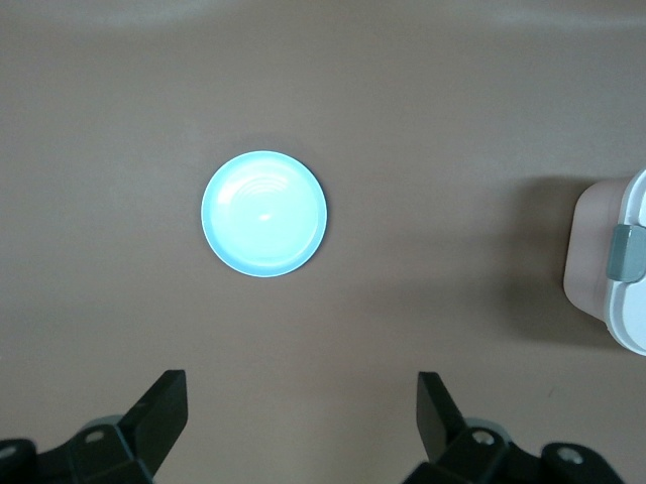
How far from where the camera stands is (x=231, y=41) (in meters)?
0.57

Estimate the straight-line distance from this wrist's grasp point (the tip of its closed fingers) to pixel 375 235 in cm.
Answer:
44.5

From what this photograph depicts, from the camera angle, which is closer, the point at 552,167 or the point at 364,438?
the point at 552,167

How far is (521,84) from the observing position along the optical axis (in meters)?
0.57

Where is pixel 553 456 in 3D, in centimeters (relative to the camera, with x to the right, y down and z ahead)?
(5.6, 5.2, 9.6)

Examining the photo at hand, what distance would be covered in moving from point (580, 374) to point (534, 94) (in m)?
0.44

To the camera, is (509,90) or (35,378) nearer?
(509,90)

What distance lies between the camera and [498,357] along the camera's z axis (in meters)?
0.61

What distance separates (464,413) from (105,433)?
0.62m

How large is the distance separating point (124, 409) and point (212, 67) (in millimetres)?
556

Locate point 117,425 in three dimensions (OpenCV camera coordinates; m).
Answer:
(-0.063, 0.054, 0.116)

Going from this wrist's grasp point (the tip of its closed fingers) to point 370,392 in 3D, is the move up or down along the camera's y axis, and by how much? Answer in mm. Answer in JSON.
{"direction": "down", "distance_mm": 170}

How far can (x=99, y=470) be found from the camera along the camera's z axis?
0.09m

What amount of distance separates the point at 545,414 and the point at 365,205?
44.0 cm

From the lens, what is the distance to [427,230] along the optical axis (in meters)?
0.59

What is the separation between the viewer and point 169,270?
604 mm

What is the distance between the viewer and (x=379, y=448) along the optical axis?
0.63 m

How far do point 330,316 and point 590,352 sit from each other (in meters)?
0.41

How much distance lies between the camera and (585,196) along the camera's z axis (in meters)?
0.55

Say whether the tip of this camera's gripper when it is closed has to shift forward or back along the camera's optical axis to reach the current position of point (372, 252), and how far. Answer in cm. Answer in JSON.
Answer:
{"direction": "forward", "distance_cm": 43.2}

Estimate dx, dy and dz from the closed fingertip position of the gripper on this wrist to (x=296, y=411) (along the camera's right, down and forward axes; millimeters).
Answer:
(-37, 203, 459)

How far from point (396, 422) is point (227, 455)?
27.9 cm

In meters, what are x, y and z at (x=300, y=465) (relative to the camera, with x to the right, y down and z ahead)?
(-0.042, 0.357, 0.632)

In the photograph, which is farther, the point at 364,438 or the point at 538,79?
the point at 364,438

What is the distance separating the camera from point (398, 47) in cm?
56.7
